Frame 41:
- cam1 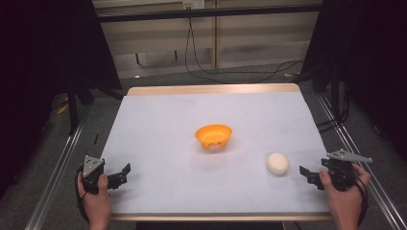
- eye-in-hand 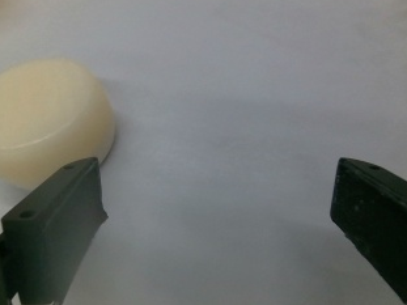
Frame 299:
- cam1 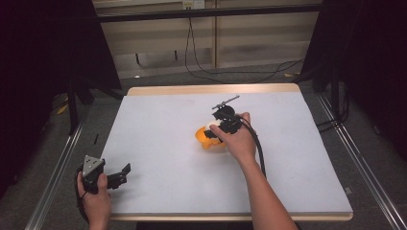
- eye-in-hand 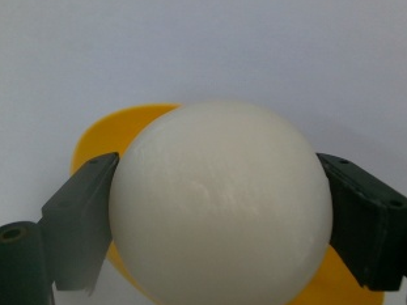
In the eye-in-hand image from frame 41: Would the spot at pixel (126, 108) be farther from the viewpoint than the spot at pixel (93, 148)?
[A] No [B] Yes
B
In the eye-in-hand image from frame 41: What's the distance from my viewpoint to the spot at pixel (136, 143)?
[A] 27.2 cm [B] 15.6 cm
B
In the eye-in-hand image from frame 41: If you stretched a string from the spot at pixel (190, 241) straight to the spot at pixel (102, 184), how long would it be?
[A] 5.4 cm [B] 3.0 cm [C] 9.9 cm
A
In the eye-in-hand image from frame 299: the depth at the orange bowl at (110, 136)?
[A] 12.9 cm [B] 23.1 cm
A
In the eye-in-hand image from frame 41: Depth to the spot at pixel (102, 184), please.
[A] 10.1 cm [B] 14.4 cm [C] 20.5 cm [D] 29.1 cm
B
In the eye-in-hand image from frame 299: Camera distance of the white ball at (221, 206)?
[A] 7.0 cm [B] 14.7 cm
A
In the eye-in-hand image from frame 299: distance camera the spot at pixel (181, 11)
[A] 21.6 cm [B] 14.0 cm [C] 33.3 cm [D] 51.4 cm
A
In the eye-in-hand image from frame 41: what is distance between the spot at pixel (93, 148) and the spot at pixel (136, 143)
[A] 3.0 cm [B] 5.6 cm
A
